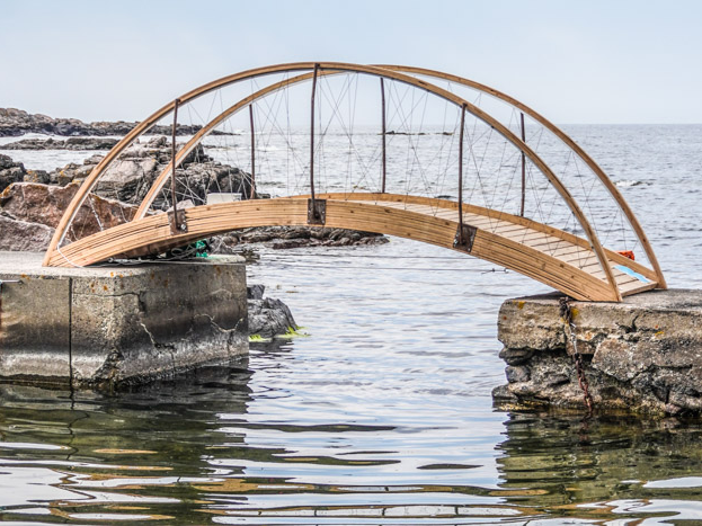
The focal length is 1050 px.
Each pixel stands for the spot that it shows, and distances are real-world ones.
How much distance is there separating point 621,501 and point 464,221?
4.46 meters

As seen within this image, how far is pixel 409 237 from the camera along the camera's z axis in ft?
35.6

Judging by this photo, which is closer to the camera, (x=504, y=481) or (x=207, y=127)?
(x=504, y=481)

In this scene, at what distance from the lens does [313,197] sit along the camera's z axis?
11.0 metres

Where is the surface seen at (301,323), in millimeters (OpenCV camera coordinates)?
(-792, 971, 16762)

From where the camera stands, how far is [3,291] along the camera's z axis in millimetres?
11919

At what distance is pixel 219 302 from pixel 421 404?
3.43 meters

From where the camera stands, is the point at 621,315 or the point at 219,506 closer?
the point at 219,506

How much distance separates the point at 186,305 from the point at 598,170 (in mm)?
5137

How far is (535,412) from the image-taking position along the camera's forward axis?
1056 cm

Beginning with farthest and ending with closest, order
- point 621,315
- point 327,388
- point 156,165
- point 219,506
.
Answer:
point 156,165 > point 327,388 > point 621,315 > point 219,506

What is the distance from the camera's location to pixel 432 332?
16053mm

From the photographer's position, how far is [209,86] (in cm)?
1158

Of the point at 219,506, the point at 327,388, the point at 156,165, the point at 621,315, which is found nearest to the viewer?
the point at 219,506

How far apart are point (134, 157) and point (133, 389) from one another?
89.0ft

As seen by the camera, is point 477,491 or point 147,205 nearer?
point 477,491

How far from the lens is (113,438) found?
32.0 ft

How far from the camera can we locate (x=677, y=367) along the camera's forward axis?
980 cm

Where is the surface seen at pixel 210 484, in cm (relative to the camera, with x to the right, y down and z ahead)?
(-109, 172, 813)

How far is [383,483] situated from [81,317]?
4999 millimetres

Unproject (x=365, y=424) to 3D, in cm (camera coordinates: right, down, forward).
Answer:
(14, 159, 1034)

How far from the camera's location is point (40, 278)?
1187cm

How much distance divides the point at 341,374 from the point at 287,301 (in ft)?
20.7
